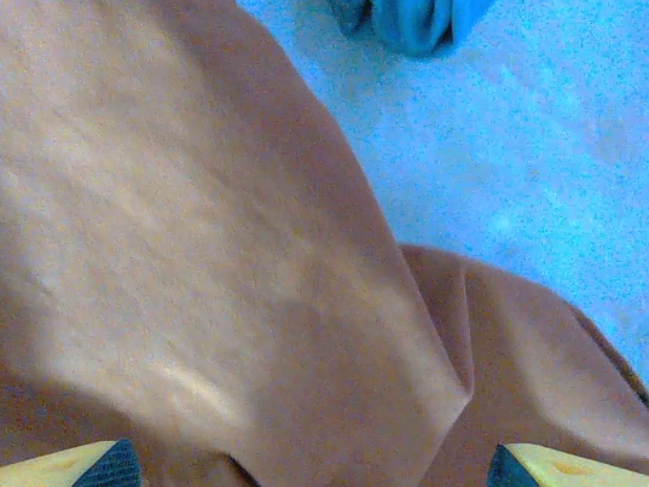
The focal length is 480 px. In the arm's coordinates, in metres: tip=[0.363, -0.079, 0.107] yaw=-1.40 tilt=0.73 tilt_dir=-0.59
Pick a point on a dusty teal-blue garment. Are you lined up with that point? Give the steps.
Dusty teal-blue garment: at (419, 29)
Where the gripper would land if lowered vertically: (184, 367)
Gap right in the picture: about 0.078 m
Gap up in the picture: about 0.129 m
Picture right, in the arm's axes = (cos(yaw), sin(yaw)) = (cos(-1.40), sin(-1.40)) = (0.170, -0.985)
Picture up, in the arm's axes = (-sin(yaw), cos(yaw)) = (0.985, 0.170)
Move = gap right * picture right + gap up * picture up = 0.078 * (0.170, -0.985) + 0.129 * (0.985, 0.170) = (0.140, -0.055) m
Target = tip + move = (0.363, -0.079) + (0.140, -0.055) = (0.503, -0.134) m
Length of the move = sqrt(0.140^2 + (-0.055)^2) = 0.150 m
Lined up (within 0.02 m)? 0.150 >= 0.02, so no
